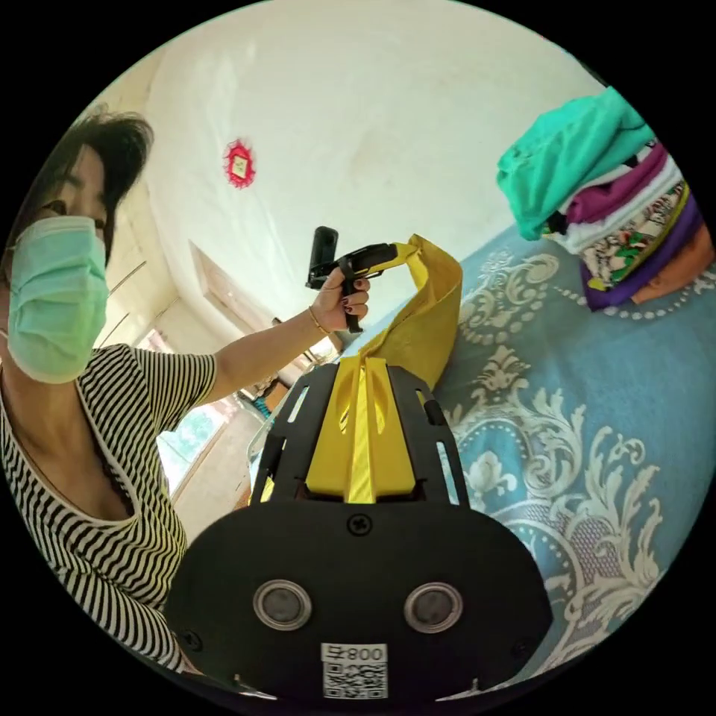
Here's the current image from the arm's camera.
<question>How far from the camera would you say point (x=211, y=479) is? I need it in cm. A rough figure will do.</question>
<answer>301</answer>
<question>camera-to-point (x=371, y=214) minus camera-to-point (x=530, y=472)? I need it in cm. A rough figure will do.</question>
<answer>61</answer>
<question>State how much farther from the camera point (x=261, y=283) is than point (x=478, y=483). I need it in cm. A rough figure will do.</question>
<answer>140</answer>
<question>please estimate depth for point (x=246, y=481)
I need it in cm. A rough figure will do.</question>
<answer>330</answer>
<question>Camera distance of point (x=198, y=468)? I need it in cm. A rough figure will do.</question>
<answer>295</answer>
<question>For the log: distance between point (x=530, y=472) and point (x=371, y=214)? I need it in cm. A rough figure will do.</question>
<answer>94</answer>
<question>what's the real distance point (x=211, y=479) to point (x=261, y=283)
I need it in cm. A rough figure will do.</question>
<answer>379</answer>
